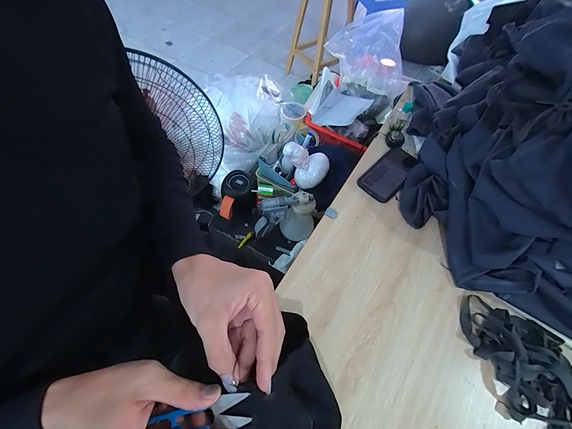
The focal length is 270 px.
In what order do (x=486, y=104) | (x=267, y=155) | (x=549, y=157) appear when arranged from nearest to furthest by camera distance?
(x=549, y=157)
(x=486, y=104)
(x=267, y=155)

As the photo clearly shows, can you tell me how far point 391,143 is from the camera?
2.127ft

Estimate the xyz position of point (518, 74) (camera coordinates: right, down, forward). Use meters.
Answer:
(0.365, -0.220, 0.433)

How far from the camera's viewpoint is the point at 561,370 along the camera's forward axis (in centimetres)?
40.8

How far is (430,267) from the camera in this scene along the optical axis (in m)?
0.508

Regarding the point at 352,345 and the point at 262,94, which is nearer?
the point at 352,345

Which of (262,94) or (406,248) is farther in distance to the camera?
(262,94)

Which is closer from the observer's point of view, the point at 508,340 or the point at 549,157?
the point at 549,157

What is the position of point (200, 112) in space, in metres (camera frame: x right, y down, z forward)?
(-0.215, -0.256, 0.677)

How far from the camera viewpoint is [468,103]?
0.571 meters

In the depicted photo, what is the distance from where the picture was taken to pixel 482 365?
1.402 ft

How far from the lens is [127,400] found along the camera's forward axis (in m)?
0.225

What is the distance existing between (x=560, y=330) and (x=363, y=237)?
34.9 cm

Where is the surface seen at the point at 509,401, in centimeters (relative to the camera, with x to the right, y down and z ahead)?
(33.1, 27.7, 40.5)

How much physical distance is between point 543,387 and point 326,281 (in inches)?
13.55

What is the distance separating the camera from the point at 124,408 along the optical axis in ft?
0.720

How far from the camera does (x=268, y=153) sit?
91.9 centimetres

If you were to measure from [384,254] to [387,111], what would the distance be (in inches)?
27.72

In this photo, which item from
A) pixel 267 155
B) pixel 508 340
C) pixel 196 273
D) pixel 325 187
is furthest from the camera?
pixel 267 155

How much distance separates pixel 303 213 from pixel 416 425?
514 mm

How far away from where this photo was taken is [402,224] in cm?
55.0

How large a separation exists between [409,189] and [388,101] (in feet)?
1.923

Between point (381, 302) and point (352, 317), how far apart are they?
6.0 centimetres
